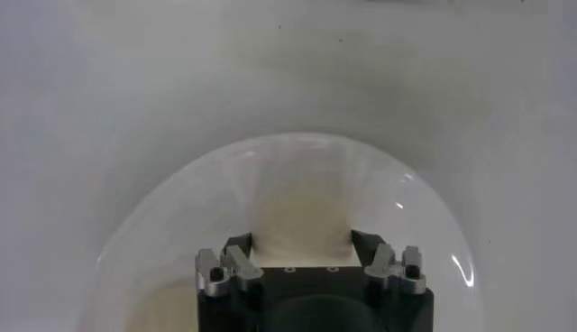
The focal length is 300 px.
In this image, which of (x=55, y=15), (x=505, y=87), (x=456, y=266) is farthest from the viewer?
(x=505, y=87)

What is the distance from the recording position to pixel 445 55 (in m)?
0.263

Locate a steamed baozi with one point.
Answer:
(300,209)

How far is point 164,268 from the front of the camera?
0.719 feet

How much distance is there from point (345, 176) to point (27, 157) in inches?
9.10

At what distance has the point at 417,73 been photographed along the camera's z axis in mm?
259

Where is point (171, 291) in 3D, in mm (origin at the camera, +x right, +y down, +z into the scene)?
(-90, 90, 222)

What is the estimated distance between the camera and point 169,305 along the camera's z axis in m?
0.222

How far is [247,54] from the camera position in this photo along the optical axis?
23.3cm

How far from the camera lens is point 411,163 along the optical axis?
0.857 feet

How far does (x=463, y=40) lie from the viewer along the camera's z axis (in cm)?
26.5

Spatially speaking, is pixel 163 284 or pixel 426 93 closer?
pixel 163 284

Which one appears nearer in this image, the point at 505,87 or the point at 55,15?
the point at 55,15

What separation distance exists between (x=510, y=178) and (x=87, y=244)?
1.206ft

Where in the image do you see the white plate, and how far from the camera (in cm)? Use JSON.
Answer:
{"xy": [424, 235], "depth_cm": 24.7}

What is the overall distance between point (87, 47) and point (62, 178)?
3.79 inches

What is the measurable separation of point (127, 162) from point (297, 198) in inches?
5.27

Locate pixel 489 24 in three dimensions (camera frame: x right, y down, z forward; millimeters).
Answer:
(181, -134, 269)

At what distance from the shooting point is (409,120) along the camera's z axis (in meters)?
0.259
